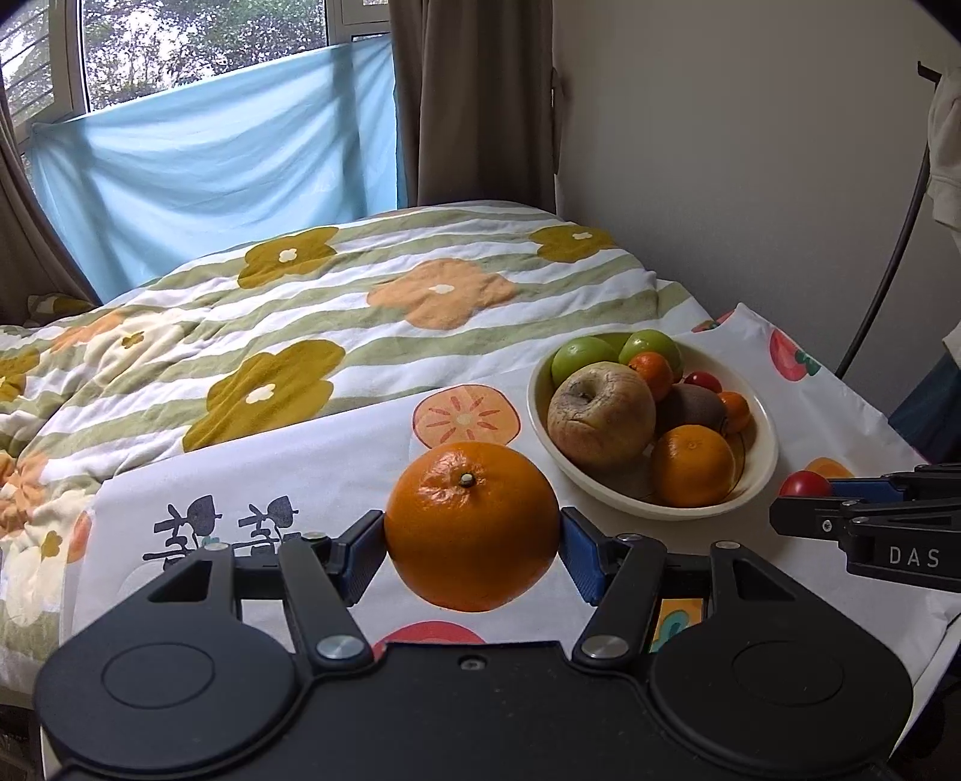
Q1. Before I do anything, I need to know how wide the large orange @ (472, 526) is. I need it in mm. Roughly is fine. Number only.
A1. 53

